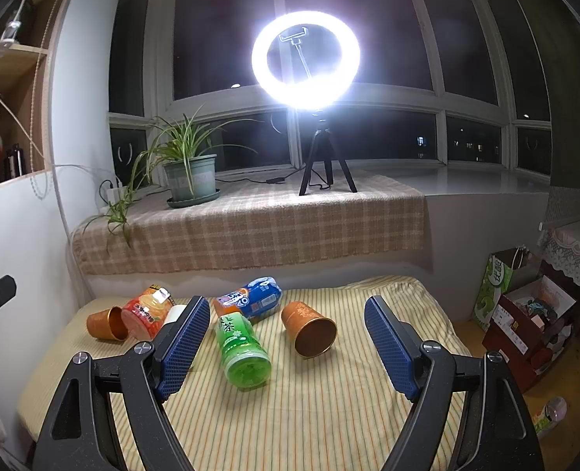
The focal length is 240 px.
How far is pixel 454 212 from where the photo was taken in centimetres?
49.4

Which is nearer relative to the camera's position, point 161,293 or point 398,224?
point 161,293

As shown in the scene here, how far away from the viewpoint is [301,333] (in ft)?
1.194

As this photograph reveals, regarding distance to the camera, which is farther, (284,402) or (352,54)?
(352,54)

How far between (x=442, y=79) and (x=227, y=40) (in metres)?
1.260

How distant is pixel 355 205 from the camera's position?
18.79 inches

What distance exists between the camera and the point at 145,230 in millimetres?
476

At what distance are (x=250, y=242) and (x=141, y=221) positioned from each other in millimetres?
268

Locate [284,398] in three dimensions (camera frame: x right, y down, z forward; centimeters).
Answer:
(-0.7, 21.9, 27.0)

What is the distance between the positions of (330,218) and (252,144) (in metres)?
0.863

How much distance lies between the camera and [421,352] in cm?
7.1

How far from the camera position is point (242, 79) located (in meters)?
1.022

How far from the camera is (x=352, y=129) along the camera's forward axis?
116.3 cm

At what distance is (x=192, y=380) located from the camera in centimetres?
29.8

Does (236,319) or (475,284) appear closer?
(236,319)

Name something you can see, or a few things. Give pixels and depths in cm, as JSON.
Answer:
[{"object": "green tea bottle", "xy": [243, 350], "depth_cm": 28.4}, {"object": "blue bottle", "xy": [249, 299], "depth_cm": 41.6}]

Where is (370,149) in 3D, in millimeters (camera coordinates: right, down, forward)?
(439, -472, 1205)

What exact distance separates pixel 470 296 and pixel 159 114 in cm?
157.7
